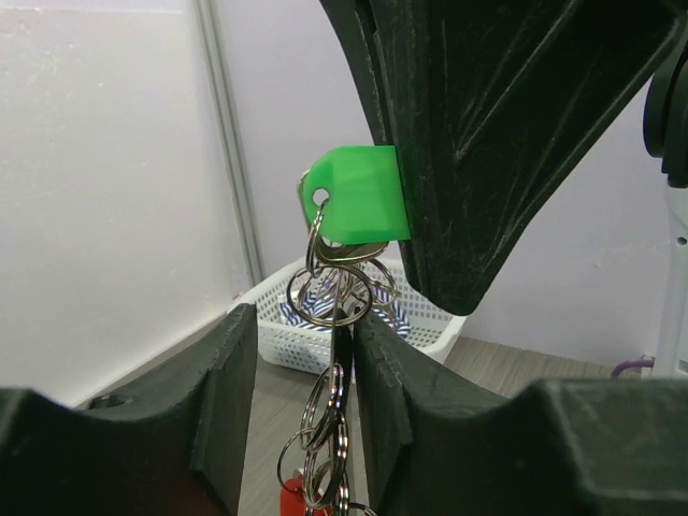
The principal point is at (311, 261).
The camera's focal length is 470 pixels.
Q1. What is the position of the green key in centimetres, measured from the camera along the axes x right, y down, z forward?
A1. (0.9, -1.9, 10.2)

